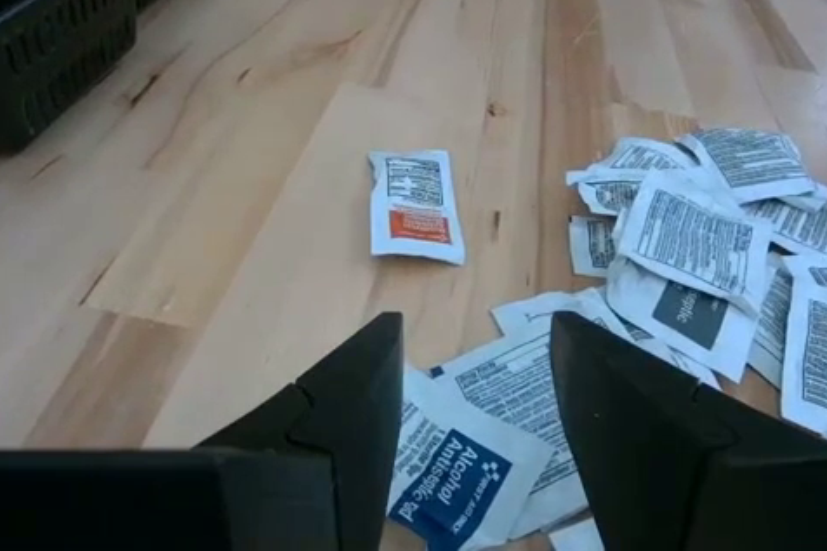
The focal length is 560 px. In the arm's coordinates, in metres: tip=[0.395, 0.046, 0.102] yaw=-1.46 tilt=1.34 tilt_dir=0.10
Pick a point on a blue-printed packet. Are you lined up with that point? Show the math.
Blue-printed packet: at (452, 458)
Where the gripper would land, going straight down: (461, 486)
Offset right in the image ≈ -0.002 m
Offset up in the image ≈ 0.007 m
Image right, in the arm's axes = (cos(yaw), sin(yaw)) = (cos(-1.46), sin(-1.46)) = (0.111, -0.994)
Image up, in the arm's axes = (-sin(yaw), cos(yaw)) = (0.994, 0.111)
Move = offset right × image right + offset up × image up = -0.002 × (0.111, -0.994) + 0.007 × (0.994, 0.111) = (0.007, 0.003) m
New position = tip + move = (0.395, 0.046) + (0.007, 0.003) = (0.402, 0.049) m
Distance to move = √(0.007² + 0.003²) = 0.008 m
Lined up (within 0.02 m)? 0.008 < 0.02, so yes
